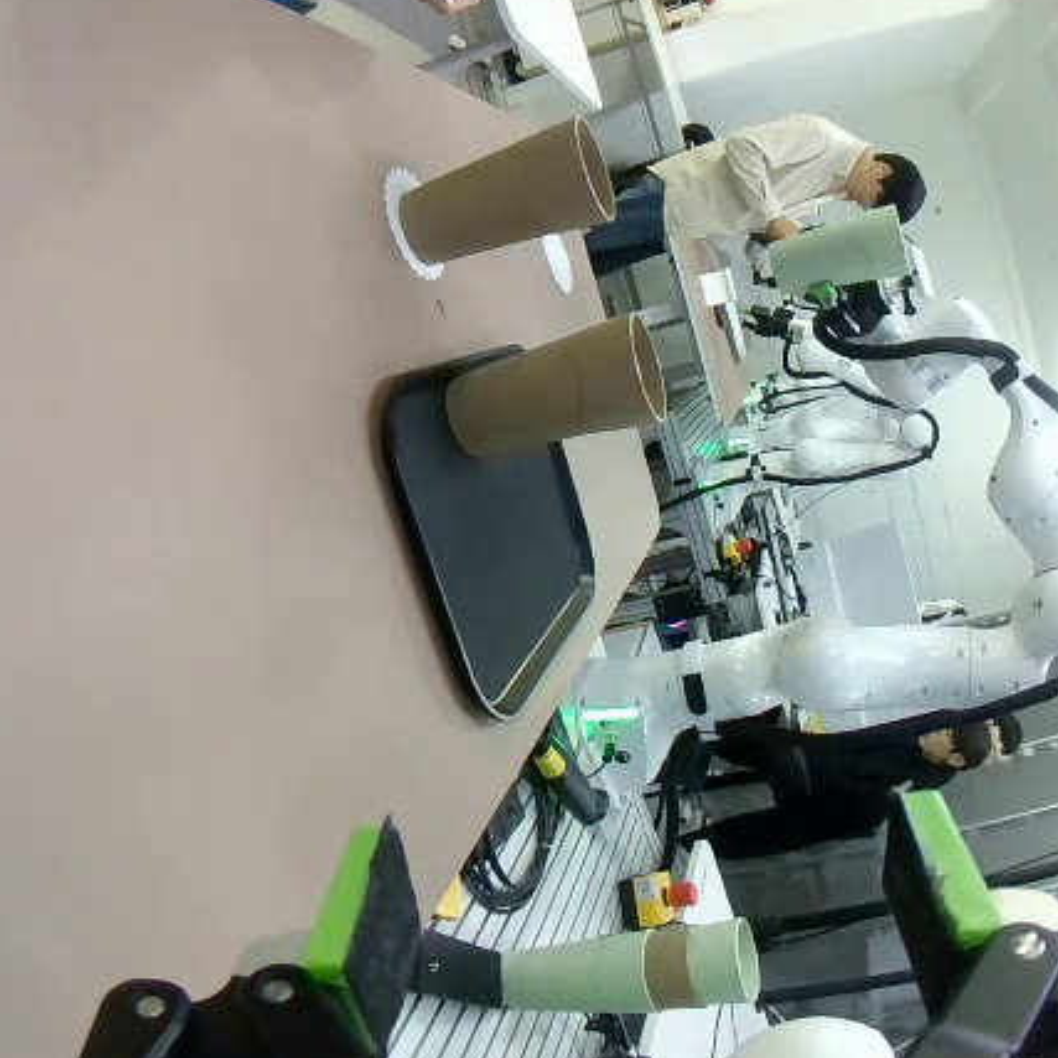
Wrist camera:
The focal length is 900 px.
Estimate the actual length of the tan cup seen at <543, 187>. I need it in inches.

6.6 inches

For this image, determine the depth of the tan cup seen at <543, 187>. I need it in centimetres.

63.3 centimetres

